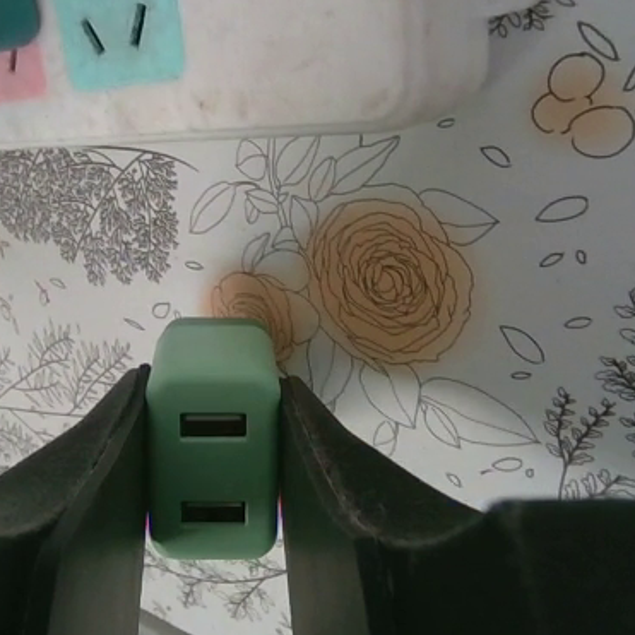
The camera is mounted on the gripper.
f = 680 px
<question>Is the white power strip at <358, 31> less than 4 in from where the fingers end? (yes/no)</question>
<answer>Yes.</answer>
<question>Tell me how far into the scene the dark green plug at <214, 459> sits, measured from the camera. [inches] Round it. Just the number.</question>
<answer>5</answer>
